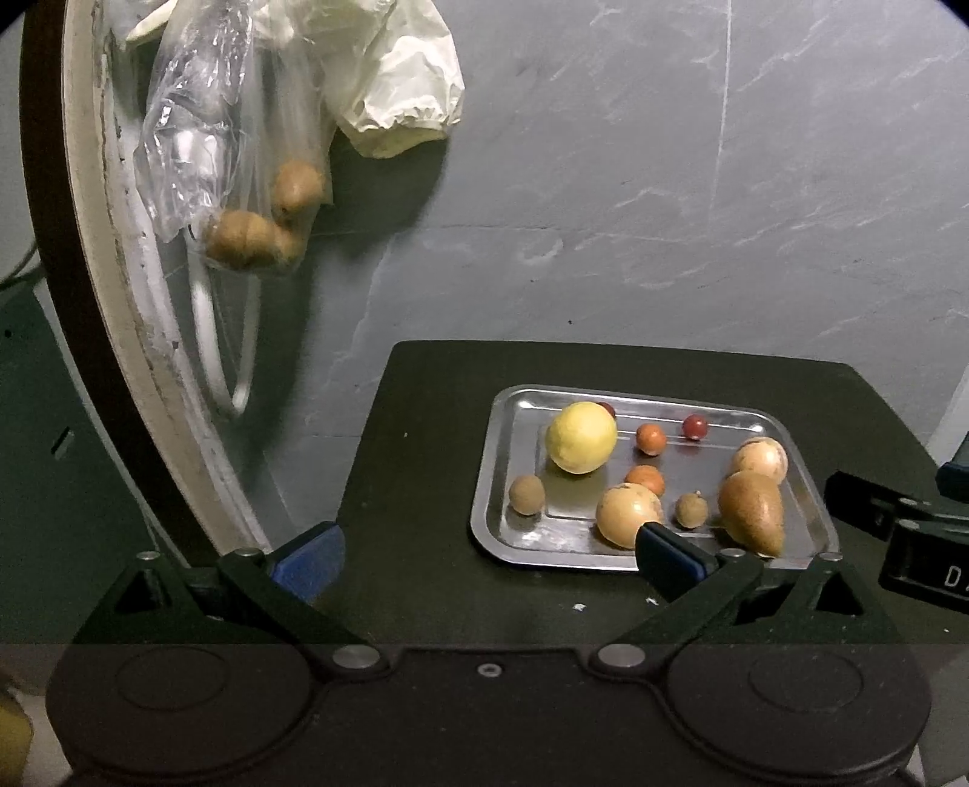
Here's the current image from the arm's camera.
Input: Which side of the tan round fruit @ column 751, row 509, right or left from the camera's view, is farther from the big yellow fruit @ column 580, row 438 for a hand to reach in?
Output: Right
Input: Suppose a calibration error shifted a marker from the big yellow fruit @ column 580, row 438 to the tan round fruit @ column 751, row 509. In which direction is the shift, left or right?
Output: Right
